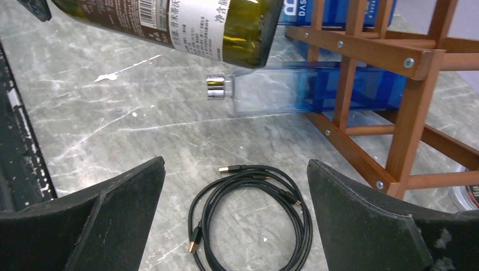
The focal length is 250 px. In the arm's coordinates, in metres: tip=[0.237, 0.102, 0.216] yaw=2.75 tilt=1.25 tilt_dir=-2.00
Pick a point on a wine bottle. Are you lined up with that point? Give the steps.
Wine bottle: at (222, 30)
Going straight down, the gripper lands at: (224, 202)
Offset right in the image ≈ -0.011 m
Offset up in the image ≈ 0.108 m
Image right, in the arm's axes = (cos(yaw), sin(yaw)) = (cos(2.75), sin(2.75)) = (-0.924, 0.382)
Image up, in the arm's axes = (-sin(yaw), cos(yaw)) = (-0.382, -0.924)
Move = offset right * image right + offset up * image up = -0.011 * (-0.924, 0.382) + 0.108 * (-0.382, -0.924) = (-0.031, -0.104) m
Goal = tip + move = (0.237, 0.102) + (-0.031, -0.104) = (0.206, -0.002) m
Length of the move = sqrt((-0.031)^2 + (-0.104)^2) = 0.109 m
Lined up (within 0.02 m)? 0.109 >= 0.02, so no
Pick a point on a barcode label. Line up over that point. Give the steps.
Barcode label: at (150, 23)
Going straight down, the gripper lands at: (224, 202)
Offset right in the image ≈ -0.070 m
Offset up in the image ≈ 0.119 m
Image right, in the arm's axes = (cos(yaw), sin(yaw)) = (cos(2.75), sin(2.75)) = (-0.924, 0.382)
Image up, in the arm's axes = (-sin(yaw), cos(yaw)) = (-0.382, -0.924)
Move = offset right * image right + offset up * image up = -0.070 * (-0.924, 0.382) + 0.119 * (-0.382, -0.924) = (0.019, -0.137) m
Goal = tip + move = (0.237, 0.102) + (0.019, -0.137) = (0.256, -0.035) m
Length of the move = sqrt(0.019^2 + (-0.137)^2) = 0.138 m
Lined up before moving (within 0.02 m)? 0.138 >= 0.02, so no
